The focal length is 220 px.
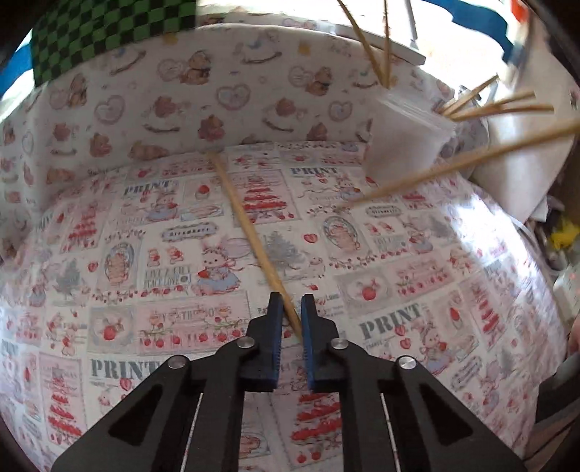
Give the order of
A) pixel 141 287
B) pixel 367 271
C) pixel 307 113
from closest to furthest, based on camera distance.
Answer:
pixel 141 287 < pixel 367 271 < pixel 307 113

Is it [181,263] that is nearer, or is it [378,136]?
[181,263]

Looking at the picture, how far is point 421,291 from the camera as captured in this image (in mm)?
150

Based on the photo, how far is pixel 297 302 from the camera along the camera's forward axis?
134mm

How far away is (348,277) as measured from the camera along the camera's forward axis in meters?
0.151

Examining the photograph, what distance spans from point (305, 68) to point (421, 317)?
0.836 ft

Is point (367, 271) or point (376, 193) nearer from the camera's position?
point (367, 271)

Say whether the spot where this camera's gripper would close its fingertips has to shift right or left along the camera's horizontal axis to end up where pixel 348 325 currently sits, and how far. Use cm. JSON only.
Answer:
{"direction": "right", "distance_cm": 3.7}

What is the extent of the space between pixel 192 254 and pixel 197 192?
0.223 ft

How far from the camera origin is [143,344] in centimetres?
10.1

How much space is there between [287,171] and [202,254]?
4.87 inches

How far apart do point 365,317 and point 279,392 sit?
71 millimetres

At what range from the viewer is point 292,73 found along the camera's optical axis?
0.606ft

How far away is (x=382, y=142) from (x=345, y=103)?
8.0 cm

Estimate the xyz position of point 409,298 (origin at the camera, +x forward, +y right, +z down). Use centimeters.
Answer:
(14.4, 8.9, 4.1)

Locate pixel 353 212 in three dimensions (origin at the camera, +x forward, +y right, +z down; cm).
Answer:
(19.3, 5.8, -2.7)

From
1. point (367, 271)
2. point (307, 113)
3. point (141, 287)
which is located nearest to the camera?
point (141, 287)

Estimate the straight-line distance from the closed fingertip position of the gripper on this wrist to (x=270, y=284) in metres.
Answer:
0.016

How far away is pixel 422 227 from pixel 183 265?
0.714 ft

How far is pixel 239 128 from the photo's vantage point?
222 mm

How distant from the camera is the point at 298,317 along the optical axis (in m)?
0.128

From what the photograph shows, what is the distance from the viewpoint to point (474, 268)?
6.78 inches

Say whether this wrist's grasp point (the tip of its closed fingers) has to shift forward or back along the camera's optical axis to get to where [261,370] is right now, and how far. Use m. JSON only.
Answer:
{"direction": "back", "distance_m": 0.062}

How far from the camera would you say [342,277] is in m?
0.150

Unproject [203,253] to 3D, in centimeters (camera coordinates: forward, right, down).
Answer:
(14.7, -5.9, 0.8)

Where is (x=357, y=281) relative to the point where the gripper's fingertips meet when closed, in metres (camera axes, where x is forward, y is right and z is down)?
(0.019, 0.049, -0.008)

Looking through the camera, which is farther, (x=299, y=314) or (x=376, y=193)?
(x=376, y=193)
